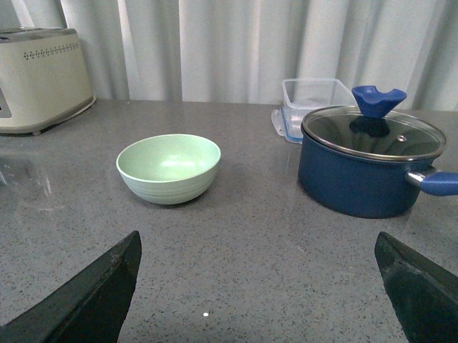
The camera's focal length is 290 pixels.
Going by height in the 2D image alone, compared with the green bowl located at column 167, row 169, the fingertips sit lower.
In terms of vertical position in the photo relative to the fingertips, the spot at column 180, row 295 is further down.
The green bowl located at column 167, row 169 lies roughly 34.5 centimetres from the fingertips.
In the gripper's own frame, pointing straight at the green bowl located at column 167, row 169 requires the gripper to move down.
